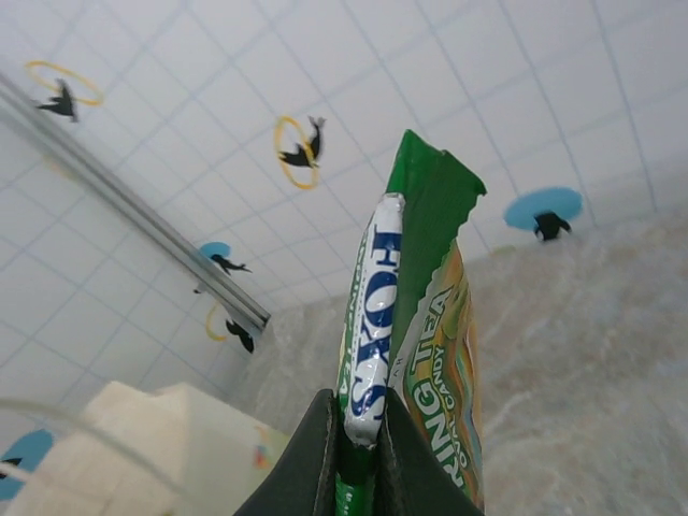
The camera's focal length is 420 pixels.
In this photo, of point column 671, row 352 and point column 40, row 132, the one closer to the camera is point column 671, row 352.
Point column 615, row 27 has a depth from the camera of 14.1 inches.
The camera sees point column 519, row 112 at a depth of 17.0 inches.
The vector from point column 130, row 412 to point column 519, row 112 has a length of 17.3 inches.
